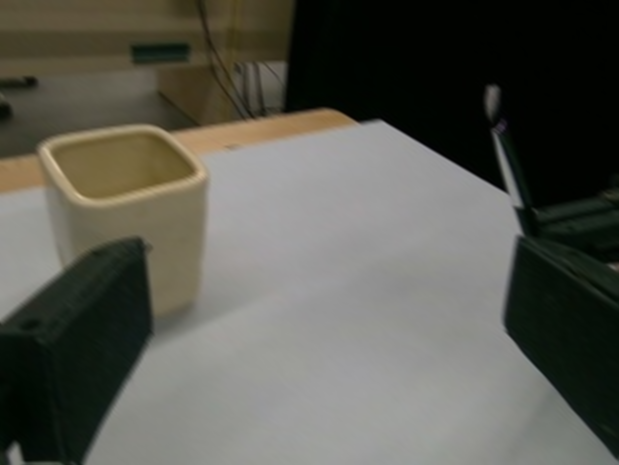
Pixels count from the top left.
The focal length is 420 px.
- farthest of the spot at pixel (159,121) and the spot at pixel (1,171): The spot at pixel (159,121).
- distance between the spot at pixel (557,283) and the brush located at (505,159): 11.4 centimeters.
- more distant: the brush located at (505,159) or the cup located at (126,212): The cup.
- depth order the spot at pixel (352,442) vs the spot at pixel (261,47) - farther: The spot at pixel (261,47).
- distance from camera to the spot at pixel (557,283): 8.0 centimeters.
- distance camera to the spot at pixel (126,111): 182.2 centimeters.
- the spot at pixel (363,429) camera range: 25.6 centimeters.
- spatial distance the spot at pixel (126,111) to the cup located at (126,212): 184.0 centimeters.
